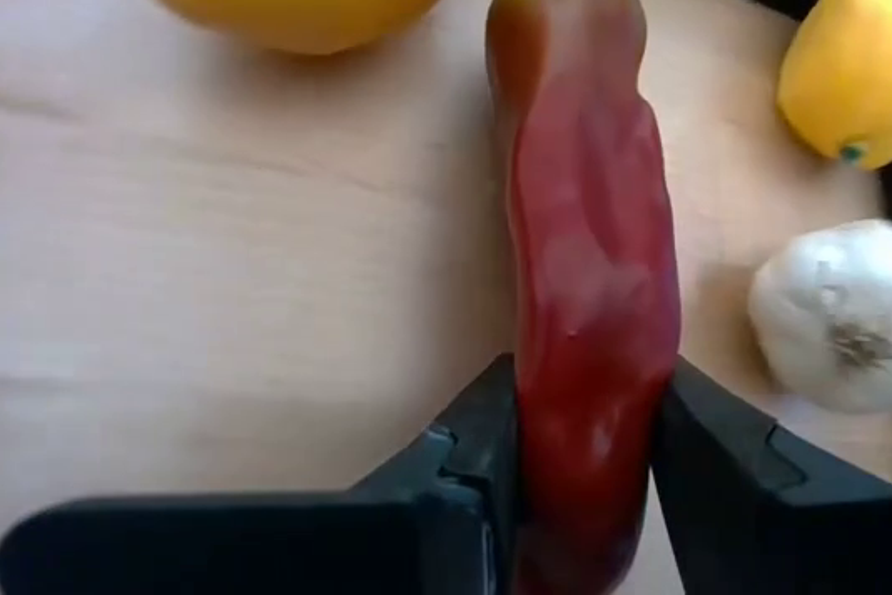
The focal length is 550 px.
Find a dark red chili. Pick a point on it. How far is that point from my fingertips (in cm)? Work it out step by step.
Where the fingertips would meet: pixel (578, 387), depth ≈ 10.9 cm
Dark red chili: pixel (582, 311), depth ≈ 8.4 cm
Ahead = object depth - fingertip depth = 8.4 - 10.9 = -2.5 cm
Right of the fingertips ≈ -0.2 cm
Down from the fingertips ≈ -1.6 cm
Total distance = √(ahead² + right² + down²) = √((-2.5)² + (-0.2)² + (-1.6)²) = 3.0 cm
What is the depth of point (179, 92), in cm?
11.4
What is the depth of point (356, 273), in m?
0.12
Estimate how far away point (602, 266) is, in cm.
8.6
